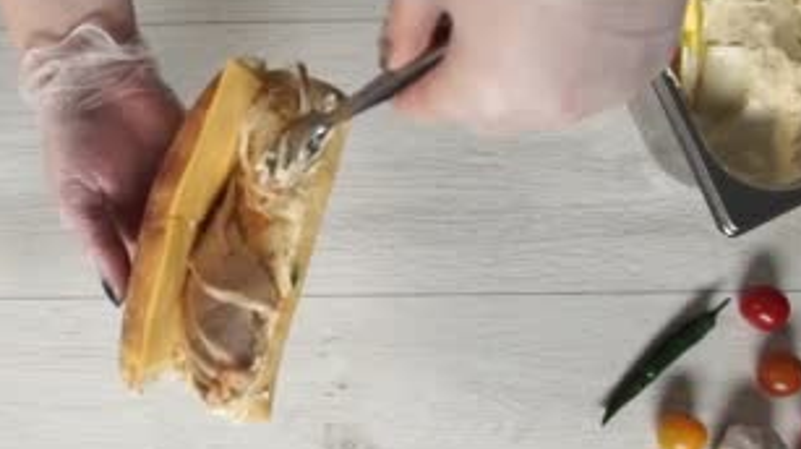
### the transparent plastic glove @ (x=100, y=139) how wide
82 mm

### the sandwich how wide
92 mm

